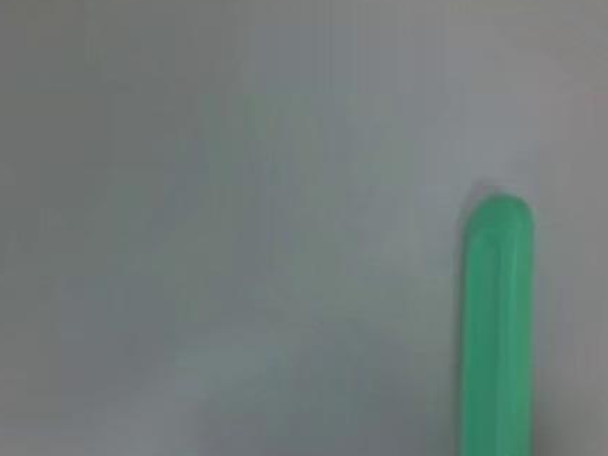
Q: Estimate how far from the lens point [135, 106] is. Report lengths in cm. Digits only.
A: 21.0
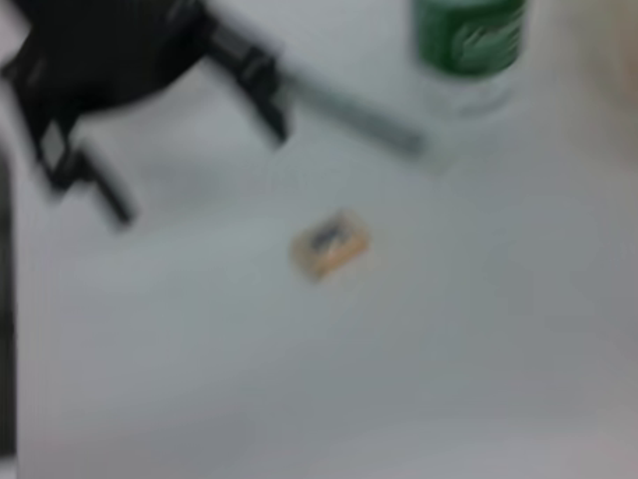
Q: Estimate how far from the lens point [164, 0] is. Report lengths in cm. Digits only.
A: 35.3
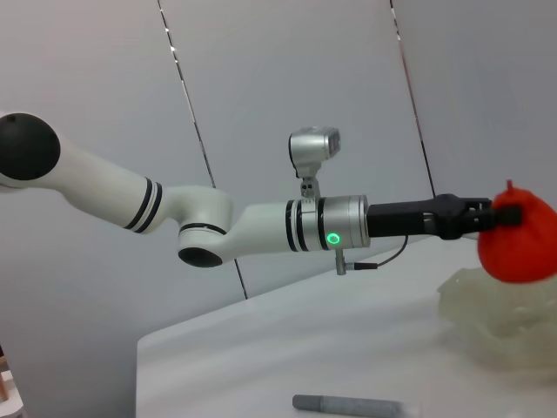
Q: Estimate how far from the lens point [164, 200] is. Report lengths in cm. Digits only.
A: 58.8
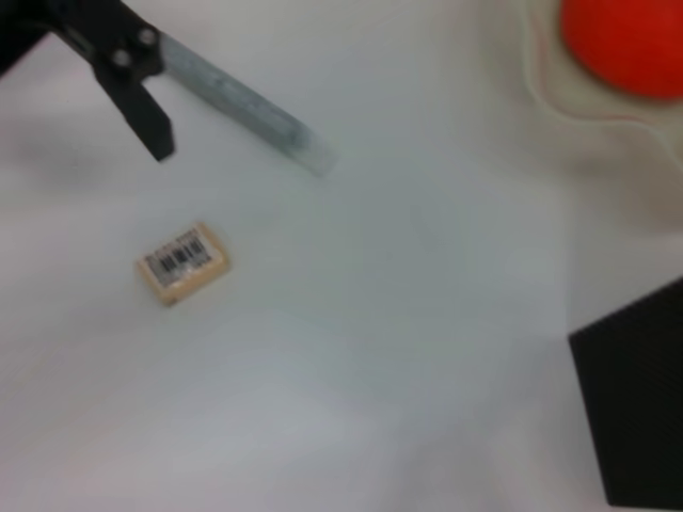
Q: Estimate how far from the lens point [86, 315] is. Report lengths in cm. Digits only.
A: 26.6
